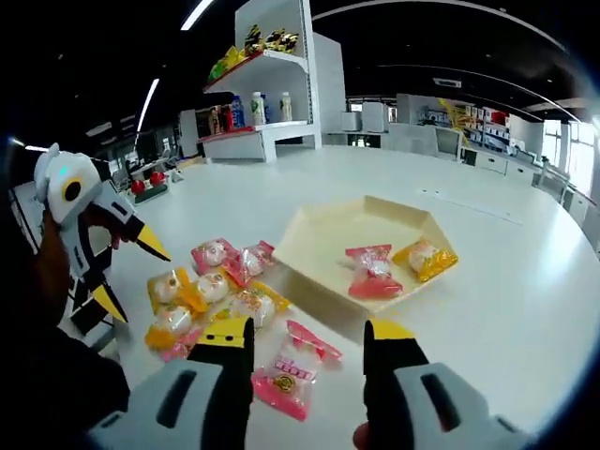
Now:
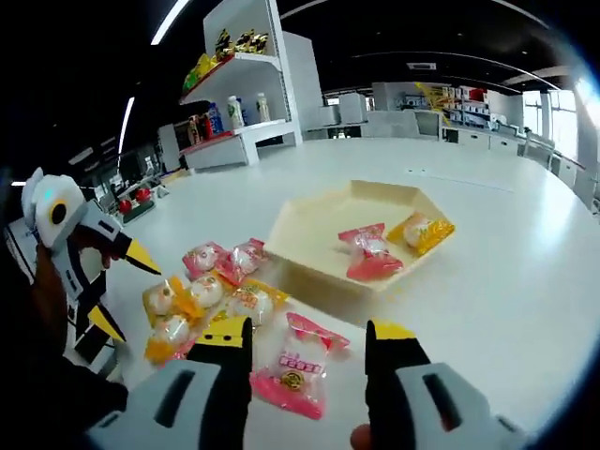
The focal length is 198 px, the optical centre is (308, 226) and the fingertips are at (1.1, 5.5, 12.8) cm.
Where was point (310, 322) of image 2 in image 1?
[307, 331]
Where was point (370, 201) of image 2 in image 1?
[382, 219]
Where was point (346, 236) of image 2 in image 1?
[353, 253]
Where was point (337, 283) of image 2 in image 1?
[337, 298]
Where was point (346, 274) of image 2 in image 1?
[348, 290]
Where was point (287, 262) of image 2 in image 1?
[293, 271]
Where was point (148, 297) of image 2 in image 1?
[154, 285]
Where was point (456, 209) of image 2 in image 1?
[463, 237]
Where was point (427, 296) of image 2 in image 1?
[421, 322]
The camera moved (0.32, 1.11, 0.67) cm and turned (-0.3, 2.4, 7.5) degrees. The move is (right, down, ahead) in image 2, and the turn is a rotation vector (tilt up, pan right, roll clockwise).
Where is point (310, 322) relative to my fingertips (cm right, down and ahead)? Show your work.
Same point in image 1: (307, 331)
Lens distortion: small
With the camera's turn undone = (307, 331) rotated by (0.3, -2.4, -7.5) degrees = (312, 329)
Disparity in y = 329 - 322 = 7 px, too small to triangulate
Depth by eye ≈ 12.8 cm
Right of the camera ≈ 0.1 cm
Down from the camera ≈ 6.8 cm
Offset = (right, down, depth) - fingertips = (0.1, 6.8, 12.8) - (1.1, 5.5, 12.8) = (-1.0, 1.3, 0.0) cm
If I closed now, would that point be between the fingertips? maybe
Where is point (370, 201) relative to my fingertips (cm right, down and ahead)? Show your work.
Same point in image 1: (382, 219)
Lens distortion: small
With the camera's turn undone = (382, 219) rotated by (0.3, -2.4, -7.5) degrees = (371, 209)
Disparity in y = 209 - 201 = 8 px, too small to triangulate
Depth by eye ≈ 28.7 cm
Right of the camera ≈ 9.3 cm
Down from the camera ≈ -3.8 cm
Offset = (right, down, depth) - fingertips = (9.3, -3.8, 28.7) - (1.1, 5.5, 12.8) = (8.2, -9.3, 15.9) cm
If I closed now, would that point be between the fingertips? no
